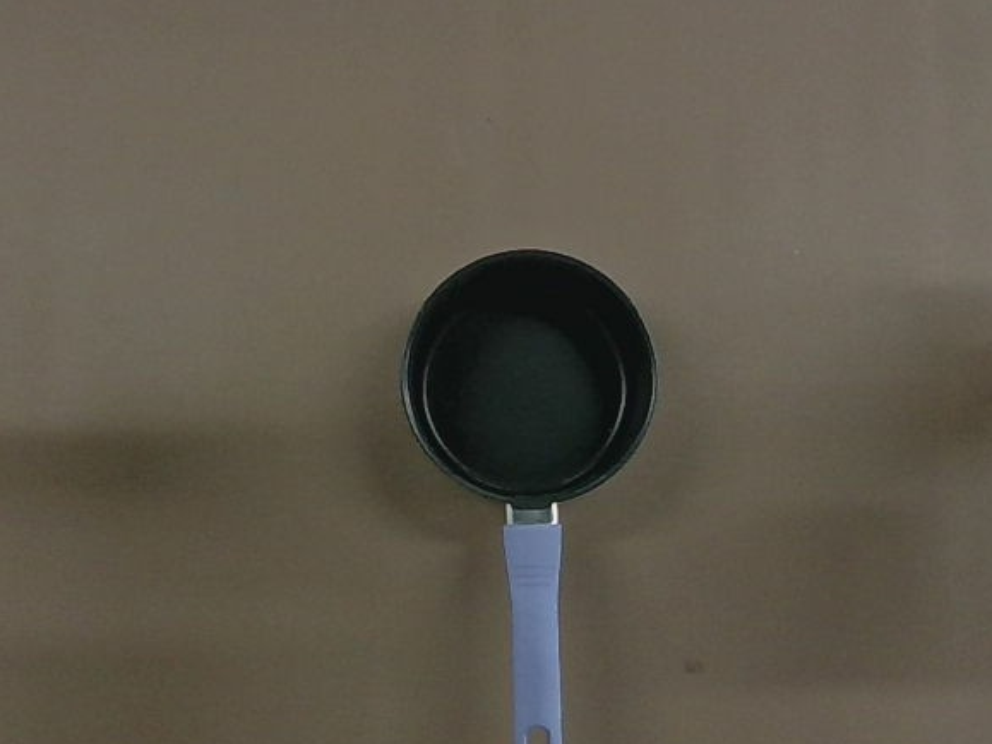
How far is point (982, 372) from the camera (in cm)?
88.2
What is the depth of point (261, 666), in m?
0.850
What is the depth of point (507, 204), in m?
0.894
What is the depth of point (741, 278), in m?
0.889
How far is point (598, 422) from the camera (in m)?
0.868
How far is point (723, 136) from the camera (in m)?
0.900
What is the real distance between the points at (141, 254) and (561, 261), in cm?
31.8
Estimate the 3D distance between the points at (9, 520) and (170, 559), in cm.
12.1
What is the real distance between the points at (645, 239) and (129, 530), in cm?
44.0
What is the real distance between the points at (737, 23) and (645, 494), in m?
0.375
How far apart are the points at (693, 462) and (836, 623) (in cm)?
15.5
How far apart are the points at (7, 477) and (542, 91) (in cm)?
49.1
